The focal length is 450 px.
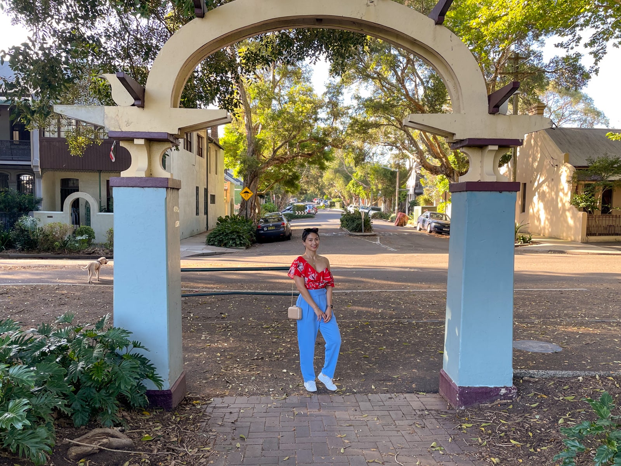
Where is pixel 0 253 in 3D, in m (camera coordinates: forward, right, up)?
(16.53, -11.41, -0.75)

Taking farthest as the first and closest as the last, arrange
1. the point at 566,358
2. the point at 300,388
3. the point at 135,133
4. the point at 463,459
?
the point at 566,358 → the point at 300,388 → the point at 135,133 → the point at 463,459

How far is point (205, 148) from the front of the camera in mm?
28500

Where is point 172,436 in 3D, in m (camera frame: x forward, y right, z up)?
(3.67, -1.13, -1.66)

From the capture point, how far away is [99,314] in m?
7.50

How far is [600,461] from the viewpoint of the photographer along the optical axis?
271cm

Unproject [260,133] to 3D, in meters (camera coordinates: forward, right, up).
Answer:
(27.39, -3.05, 6.06)

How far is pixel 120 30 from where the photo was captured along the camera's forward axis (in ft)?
27.7

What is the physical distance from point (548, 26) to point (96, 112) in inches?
553

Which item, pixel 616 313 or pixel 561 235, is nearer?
pixel 616 313

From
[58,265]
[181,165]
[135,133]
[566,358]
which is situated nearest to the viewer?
[135,133]

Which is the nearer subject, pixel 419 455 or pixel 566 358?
pixel 419 455

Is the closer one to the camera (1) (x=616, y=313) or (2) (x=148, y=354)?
(2) (x=148, y=354)

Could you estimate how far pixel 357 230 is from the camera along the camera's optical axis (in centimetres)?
2834

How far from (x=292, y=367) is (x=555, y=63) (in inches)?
878

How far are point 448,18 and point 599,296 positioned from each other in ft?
47.1

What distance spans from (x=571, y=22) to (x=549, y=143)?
1439cm

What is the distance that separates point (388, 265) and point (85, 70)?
1011 cm

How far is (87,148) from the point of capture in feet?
68.3

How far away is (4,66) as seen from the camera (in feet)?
73.9

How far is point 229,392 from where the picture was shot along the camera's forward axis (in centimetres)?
466

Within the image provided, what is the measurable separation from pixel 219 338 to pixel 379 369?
8.03 feet

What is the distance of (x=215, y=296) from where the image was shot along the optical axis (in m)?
9.45
